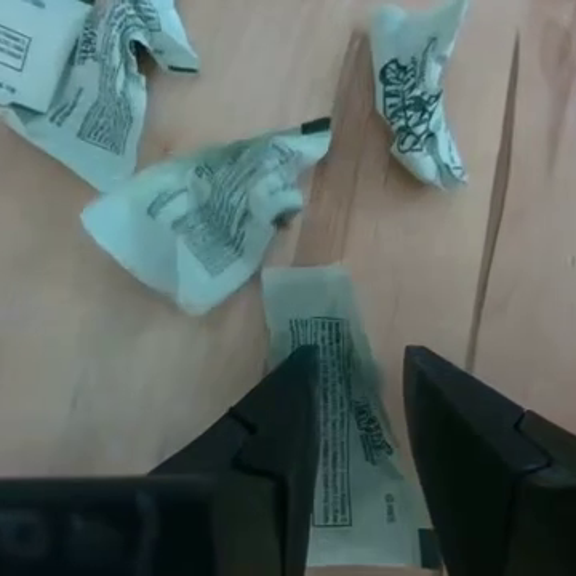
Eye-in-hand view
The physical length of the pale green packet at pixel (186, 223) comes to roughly 2.0 in.
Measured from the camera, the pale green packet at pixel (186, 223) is 4.3 in away.
